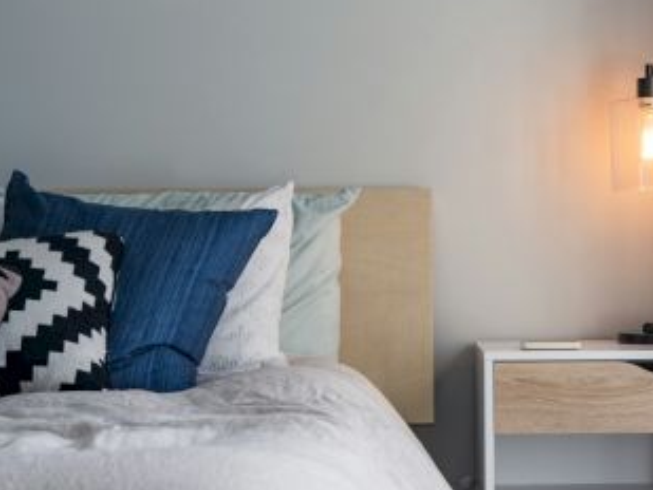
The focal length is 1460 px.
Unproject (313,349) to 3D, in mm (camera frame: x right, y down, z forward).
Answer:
(-26, 219, 3059)

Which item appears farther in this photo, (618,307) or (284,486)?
(618,307)

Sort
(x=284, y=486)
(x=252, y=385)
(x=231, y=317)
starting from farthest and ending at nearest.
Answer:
(x=231, y=317) → (x=252, y=385) → (x=284, y=486)

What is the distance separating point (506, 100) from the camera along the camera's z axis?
326 cm

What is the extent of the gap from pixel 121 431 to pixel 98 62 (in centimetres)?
166

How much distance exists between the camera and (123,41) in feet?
10.9

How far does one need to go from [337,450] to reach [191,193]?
1370mm

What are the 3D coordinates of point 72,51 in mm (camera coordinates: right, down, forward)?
(-568, -434, 3314)

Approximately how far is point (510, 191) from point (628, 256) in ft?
1.00

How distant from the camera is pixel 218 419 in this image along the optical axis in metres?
1.97

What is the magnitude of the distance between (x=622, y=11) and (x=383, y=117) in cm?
59

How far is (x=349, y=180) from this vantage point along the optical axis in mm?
3285

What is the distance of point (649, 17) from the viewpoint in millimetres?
3238

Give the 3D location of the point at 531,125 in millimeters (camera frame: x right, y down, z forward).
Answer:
(461, -269, 3256)

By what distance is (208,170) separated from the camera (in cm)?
331

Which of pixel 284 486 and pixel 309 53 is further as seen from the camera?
pixel 309 53

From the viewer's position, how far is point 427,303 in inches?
126

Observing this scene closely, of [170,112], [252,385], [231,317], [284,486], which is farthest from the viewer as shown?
[170,112]

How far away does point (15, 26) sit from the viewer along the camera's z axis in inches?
131

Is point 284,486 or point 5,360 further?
point 5,360

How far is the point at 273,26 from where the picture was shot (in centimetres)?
329

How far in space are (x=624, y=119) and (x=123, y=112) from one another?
112 centimetres

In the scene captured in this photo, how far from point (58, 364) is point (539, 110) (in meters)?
1.32
